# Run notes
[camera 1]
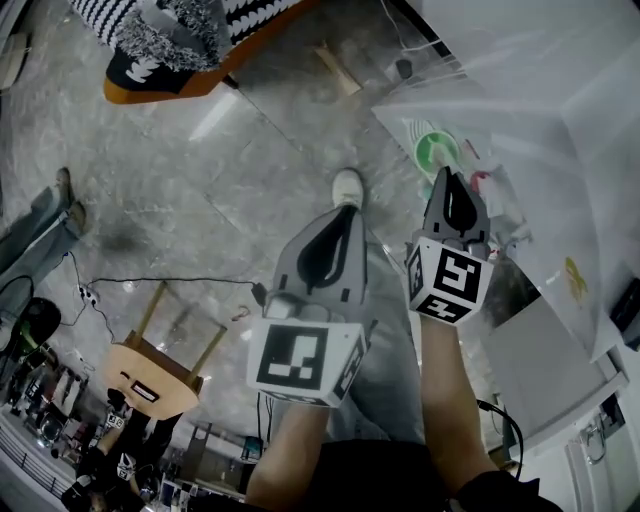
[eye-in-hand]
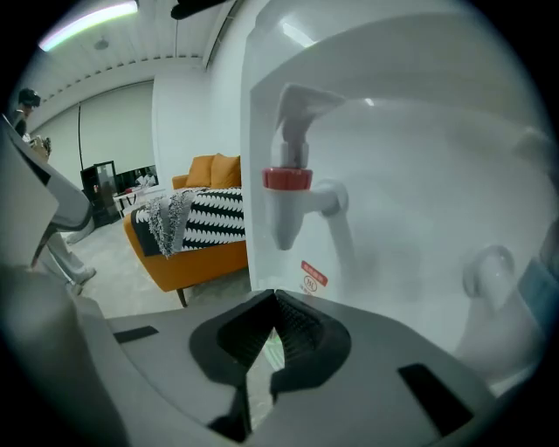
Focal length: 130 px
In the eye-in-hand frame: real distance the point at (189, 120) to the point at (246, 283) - 276 cm
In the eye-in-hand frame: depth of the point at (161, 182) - 193 cm
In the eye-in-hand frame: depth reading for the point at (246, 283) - 77 cm
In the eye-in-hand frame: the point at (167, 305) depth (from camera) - 55 cm
